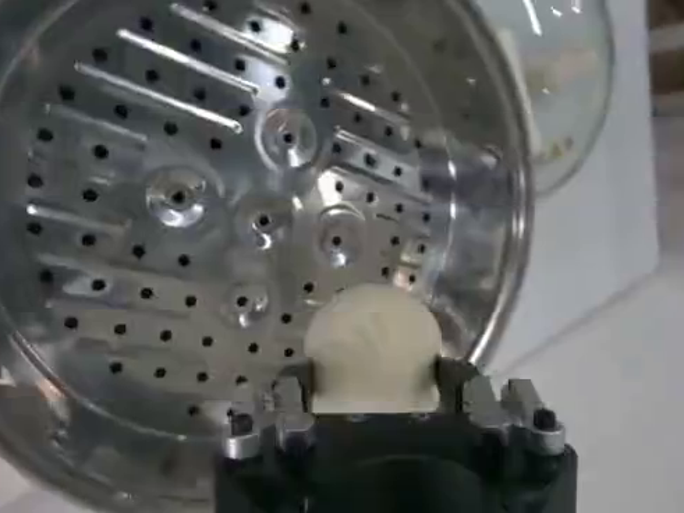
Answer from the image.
Need depth of the surface at [67, 201] from the camera. (Unit: cm)
Answer:
23.2
What's the z-distance of the surface at [342, 264] from the camera in cm?
Answer:
30.5
Need depth of the surface at [212, 326] from the camera. (Unit: cm)
Answer:
27.8
Find the difference in distance from the camera, the surface at [553, 247] versus the surface at [49, 91]. (Unit: cm)
Answer:
37.6
Find the depth of the surface at [172, 257]. (Unit: cm)
Answer:
26.0
Give the 3D distance separating the surface at [342, 264] and the surface at [67, 201]. (Unit: cm)
Answer:
16.0
